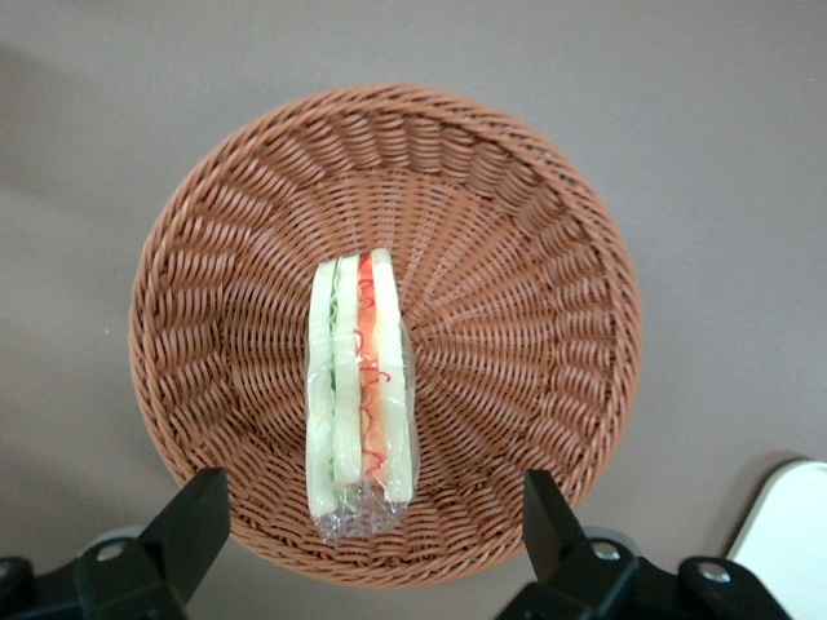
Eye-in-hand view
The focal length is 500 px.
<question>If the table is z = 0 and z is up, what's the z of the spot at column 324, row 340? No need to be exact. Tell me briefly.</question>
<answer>Measured up from the table, the spot at column 324, row 340 is at 8 centimetres.</answer>
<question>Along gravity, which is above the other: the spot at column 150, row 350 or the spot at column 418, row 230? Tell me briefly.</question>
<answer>The one that's higher is the spot at column 150, row 350.</answer>
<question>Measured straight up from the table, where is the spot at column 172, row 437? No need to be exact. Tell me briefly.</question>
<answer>Relative to the table, the height of the spot at column 172, row 437 is 5 centimetres.</answer>
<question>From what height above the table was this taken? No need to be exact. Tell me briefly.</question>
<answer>The lens's height over the table is 34 centimetres.</answer>
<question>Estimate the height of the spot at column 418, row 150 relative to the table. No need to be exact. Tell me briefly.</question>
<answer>Relative to the table, the height of the spot at column 418, row 150 is 3 centimetres.</answer>
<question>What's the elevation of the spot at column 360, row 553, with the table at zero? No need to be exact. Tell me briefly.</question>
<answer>Measured up from the table, the spot at column 360, row 553 is at 4 centimetres.</answer>
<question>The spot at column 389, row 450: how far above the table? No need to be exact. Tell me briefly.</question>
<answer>Measured up from the table, the spot at column 389, row 450 is at 11 centimetres.</answer>
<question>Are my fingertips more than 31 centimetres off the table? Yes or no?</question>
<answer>no</answer>
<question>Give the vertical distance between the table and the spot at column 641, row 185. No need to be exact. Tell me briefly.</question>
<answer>Measured up from the table, the spot at column 641, row 185 is at 0 centimetres.</answer>
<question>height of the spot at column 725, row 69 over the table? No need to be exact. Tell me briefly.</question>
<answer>The spot at column 725, row 69 is 0 centimetres above the table.</answer>
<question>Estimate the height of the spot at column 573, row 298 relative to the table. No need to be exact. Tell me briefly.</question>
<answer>Relative to the table, the height of the spot at column 573, row 298 is 3 centimetres.</answer>
